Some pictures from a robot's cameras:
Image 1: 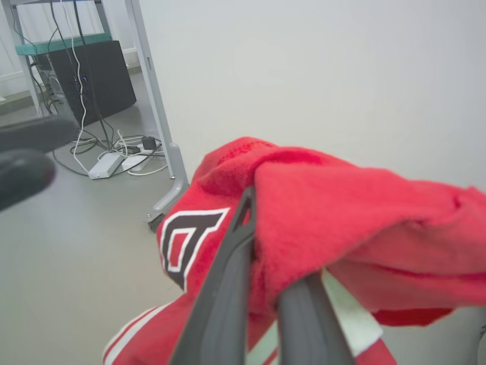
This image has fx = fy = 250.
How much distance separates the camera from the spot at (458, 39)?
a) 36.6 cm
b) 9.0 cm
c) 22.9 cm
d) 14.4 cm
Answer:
a)
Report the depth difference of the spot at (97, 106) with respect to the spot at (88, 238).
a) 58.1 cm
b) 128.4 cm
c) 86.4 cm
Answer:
c)
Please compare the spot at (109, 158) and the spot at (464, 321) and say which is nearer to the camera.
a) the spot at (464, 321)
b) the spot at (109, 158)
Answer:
a)
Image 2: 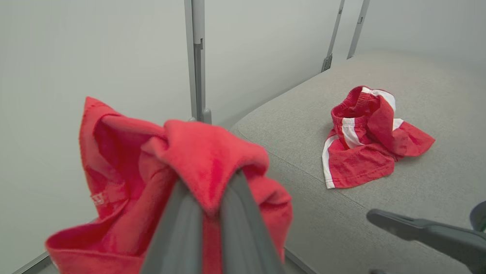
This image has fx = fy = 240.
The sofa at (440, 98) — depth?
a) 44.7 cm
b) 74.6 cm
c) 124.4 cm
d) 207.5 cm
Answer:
b)
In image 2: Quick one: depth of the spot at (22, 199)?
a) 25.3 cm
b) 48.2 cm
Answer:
b)
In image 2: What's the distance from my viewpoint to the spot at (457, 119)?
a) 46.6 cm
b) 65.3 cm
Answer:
b)
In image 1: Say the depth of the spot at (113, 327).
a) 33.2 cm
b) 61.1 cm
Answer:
b)
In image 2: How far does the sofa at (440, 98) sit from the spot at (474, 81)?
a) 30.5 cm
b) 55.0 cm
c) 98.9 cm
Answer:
a)
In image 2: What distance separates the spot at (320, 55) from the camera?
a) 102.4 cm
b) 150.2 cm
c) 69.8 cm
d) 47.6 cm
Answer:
b)
